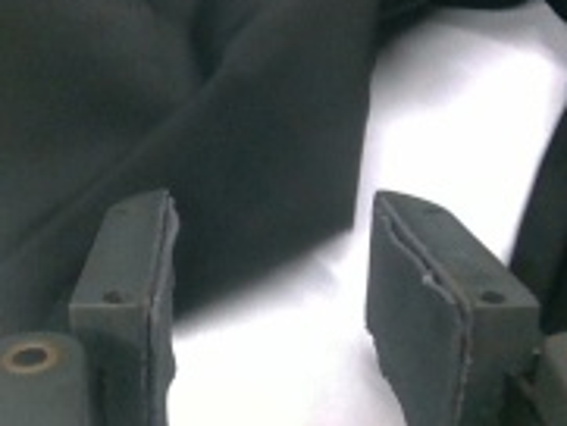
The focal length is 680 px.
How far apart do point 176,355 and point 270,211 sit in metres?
0.03

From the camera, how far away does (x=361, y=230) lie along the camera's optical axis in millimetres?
113

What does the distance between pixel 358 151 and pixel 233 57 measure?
28 millimetres

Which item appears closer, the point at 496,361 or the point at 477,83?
the point at 496,361

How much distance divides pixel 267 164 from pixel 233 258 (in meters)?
0.02

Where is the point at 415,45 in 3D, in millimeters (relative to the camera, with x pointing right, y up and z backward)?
(28, 36, -150)

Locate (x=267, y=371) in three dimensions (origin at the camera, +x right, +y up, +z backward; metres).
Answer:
(-0.003, -0.027, -0.116)

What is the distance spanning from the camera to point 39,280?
0.350 ft

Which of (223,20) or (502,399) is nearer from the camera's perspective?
(502,399)

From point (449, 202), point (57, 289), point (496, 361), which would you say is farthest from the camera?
point (449, 202)

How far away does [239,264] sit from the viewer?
0.11 meters

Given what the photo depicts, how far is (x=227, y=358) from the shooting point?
0.12 metres

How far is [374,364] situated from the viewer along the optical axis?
117 millimetres

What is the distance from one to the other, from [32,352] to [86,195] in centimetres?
5.2

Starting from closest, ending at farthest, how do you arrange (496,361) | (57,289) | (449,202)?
(496,361) → (57,289) → (449,202)

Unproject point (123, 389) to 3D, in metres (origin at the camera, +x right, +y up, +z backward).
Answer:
(-0.016, -0.018, -0.068)

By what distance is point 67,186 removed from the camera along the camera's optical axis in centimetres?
11.8

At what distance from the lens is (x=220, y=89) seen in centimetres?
11.7

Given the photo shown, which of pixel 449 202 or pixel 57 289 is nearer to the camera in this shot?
pixel 57 289

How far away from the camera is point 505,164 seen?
5.39 inches

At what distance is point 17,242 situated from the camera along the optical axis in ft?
0.36
